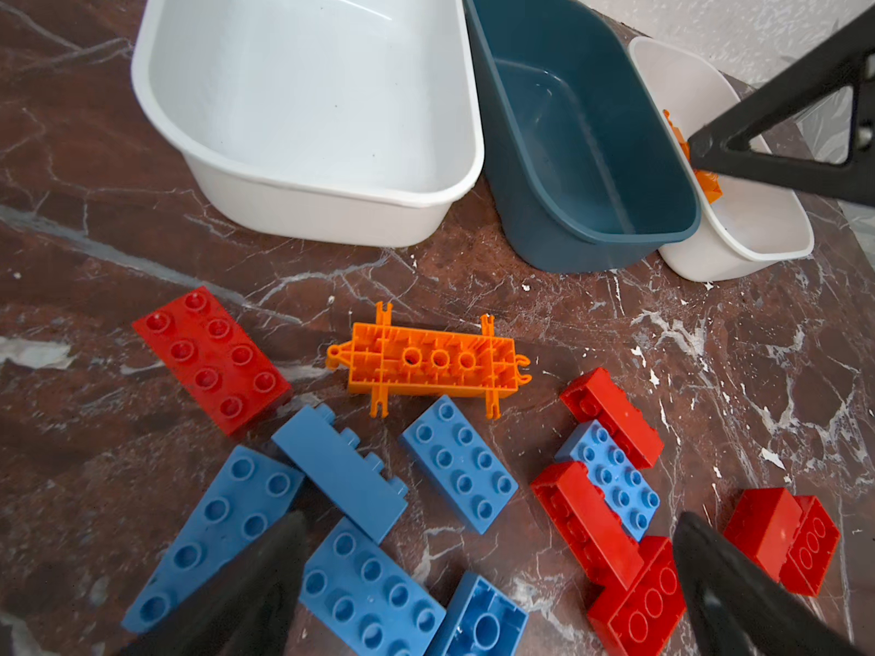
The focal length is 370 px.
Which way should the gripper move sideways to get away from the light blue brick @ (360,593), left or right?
right
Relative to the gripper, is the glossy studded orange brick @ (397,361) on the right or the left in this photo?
left
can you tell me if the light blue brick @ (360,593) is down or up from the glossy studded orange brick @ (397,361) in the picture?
down
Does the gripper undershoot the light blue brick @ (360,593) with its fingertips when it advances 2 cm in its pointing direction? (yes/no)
yes
